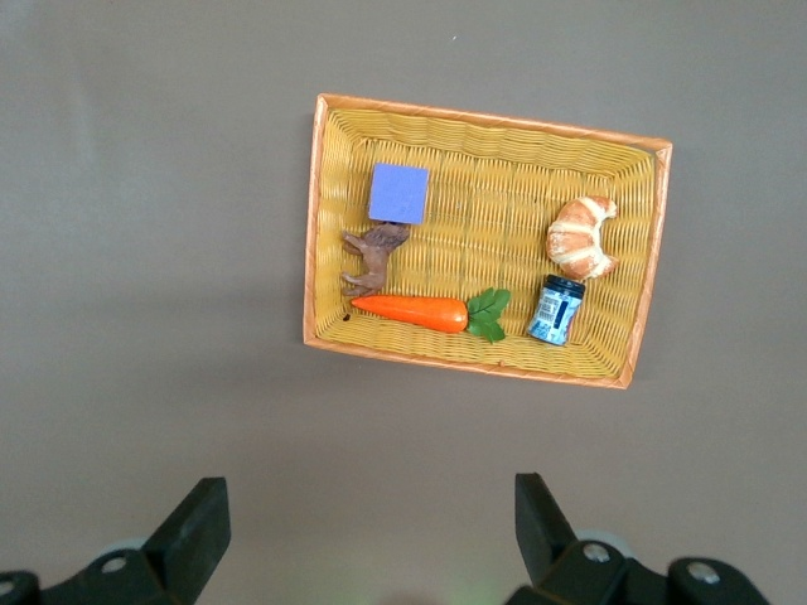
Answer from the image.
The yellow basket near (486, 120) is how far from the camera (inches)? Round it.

Approximately 20 inches

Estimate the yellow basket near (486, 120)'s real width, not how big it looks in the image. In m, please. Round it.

Approximately 0.39 metres

